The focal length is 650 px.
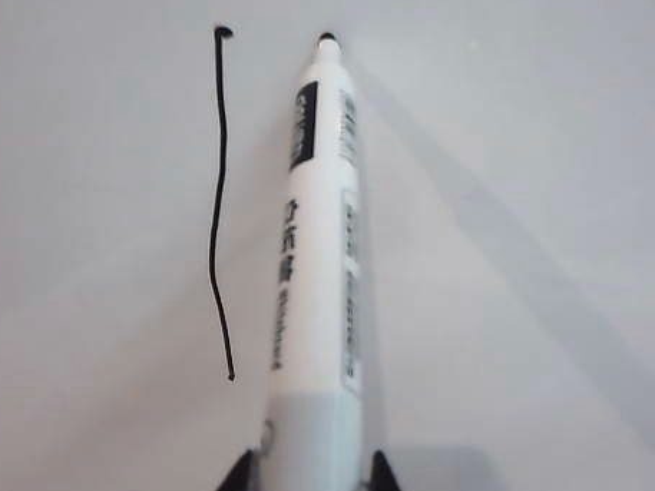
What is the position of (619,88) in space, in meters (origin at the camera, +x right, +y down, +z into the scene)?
(0.069, -0.037, 0.149)

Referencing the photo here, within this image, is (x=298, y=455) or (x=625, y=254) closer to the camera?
(x=298, y=455)

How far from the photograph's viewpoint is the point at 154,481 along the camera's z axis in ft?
0.95

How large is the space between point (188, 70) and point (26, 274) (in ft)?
0.40

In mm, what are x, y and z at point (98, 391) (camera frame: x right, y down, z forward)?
(-94, 60, 282)

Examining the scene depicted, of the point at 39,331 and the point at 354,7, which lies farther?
the point at 39,331

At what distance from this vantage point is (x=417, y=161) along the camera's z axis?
17.9 cm

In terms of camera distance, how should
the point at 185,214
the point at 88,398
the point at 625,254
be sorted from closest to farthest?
the point at 625,254 < the point at 185,214 < the point at 88,398

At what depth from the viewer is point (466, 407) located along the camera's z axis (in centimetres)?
20.5

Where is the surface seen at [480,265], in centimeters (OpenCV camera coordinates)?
(4.4, 0.6, 18.4)

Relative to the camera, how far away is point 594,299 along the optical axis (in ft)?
0.57

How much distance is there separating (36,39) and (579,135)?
175 mm

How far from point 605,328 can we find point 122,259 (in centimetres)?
16.7

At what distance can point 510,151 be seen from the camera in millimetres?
166

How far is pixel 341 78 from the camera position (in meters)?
0.17

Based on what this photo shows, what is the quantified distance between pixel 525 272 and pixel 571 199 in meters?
0.03

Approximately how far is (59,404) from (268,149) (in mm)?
169

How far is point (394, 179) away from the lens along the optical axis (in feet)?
0.60

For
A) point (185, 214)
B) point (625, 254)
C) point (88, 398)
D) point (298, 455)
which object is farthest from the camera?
point (88, 398)

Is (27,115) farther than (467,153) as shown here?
Yes

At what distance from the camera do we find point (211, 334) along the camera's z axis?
0.24 m

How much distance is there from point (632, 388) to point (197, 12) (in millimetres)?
164

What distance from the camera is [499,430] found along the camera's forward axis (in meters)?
0.20
